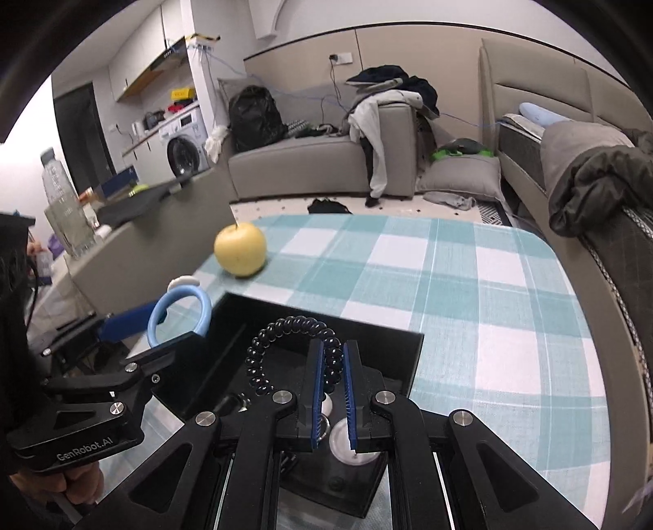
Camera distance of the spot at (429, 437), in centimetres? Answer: 6.1 cm
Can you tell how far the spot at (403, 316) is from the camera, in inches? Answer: 10.2 in
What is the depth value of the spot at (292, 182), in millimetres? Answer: 1379 mm
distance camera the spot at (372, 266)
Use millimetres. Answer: 328 mm
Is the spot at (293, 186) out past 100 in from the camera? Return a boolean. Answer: false
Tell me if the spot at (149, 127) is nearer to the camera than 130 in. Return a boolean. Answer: true
